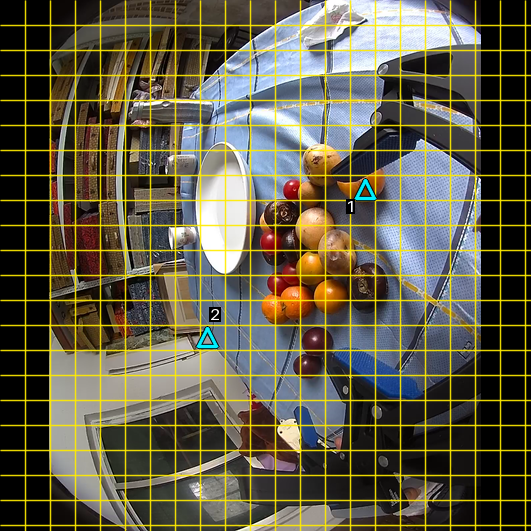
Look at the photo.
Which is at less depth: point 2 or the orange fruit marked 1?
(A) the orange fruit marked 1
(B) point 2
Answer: (A) the orange fruit marked 1
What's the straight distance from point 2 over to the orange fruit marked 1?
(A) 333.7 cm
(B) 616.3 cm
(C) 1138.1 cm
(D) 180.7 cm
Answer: (D) 180.7 cm
